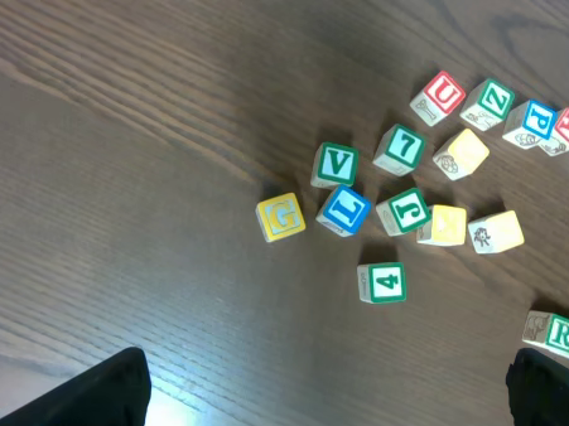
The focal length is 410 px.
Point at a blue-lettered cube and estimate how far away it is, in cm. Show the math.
Position in the image: (346, 207)
Opposite edges: (332, 231), (356, 192)
Span in the image = √((356 − 332)² + (231 − 192)²) = 46 px
True span ≈ 3.6 cm
Depth = focal length × true span ÷ span in the image = 410 × 3.6 ÷ 46 = 32.1 cm
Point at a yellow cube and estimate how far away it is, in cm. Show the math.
Position in the image: (279, 214)
Opposite edges: (260, 224), (300, 210)
Span in the image = √((300 − 260)² + (224 − 210)²) = 42 px
True span ≈ 3.1 cm
Depth = focal length × true span ÷ span in the image = 410 × 3.1 ÷ 42 = 30.3 cm
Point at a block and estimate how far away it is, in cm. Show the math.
Position in the image: (442, 95)
Opposite edges: (425, 86), (451, 112)
Span in the image = √((451 − 425)² + (112 − 86)²) = 37 px
True span ≈ 3.1 cm
Depth = focal length × true span ÷ span in the image = 410 × 3.1 ÷ 37 = 34.4 cm
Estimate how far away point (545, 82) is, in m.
0.412
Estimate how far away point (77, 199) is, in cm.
31.1
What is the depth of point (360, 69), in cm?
37.1
